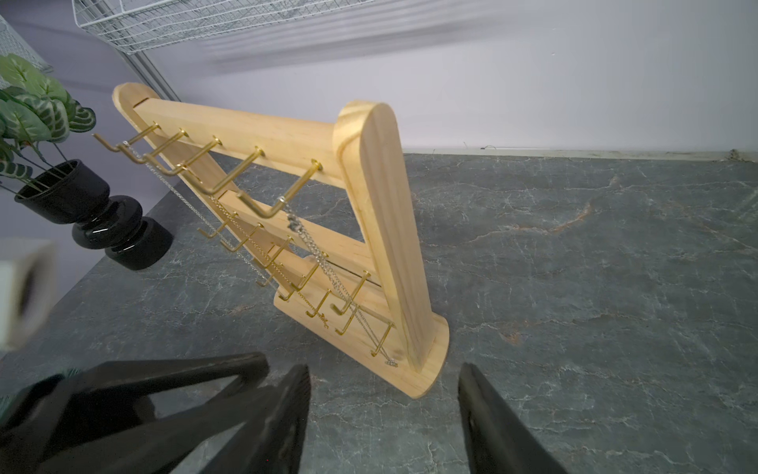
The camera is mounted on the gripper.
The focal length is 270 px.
displacement to the jewelry display stand at <381, 205>, fingertip origin, gripper axes
Answer in a sentence. In the end effector's own frame, reaching the jewelry display stand at <381, 205> takes a move of 0.0 inches left, 1.8 inches up and 1.7 inches forward.
